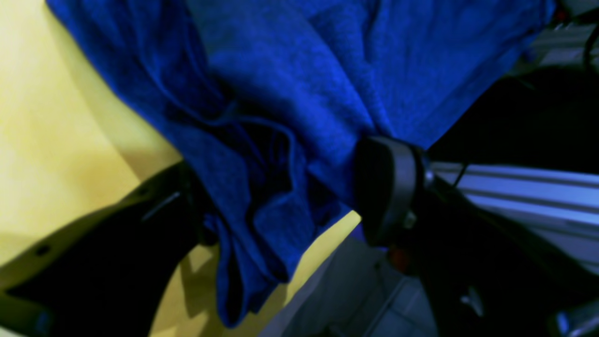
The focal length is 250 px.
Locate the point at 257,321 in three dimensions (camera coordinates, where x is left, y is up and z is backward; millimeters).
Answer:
(24, -77, -131)

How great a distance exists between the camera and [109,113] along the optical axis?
3.12 inches

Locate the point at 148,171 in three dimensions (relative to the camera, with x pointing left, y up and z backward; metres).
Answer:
(0.053, 0.000, -0.085)

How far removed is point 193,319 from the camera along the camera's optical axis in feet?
0.360

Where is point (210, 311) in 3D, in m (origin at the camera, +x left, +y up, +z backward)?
(0.042, -0.063, -0.114)

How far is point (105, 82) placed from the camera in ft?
0.241

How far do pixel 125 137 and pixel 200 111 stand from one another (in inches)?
1.09

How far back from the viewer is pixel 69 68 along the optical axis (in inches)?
2.86

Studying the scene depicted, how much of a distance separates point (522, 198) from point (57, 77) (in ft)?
1.039

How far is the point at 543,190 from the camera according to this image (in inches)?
8.90

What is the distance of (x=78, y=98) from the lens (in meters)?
0.075

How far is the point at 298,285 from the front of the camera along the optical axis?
14.3 centimetres

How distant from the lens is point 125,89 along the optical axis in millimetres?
72

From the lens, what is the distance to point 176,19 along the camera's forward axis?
0.072 meters

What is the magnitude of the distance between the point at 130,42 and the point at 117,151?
0.035 meters

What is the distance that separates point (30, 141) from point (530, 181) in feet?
1.104
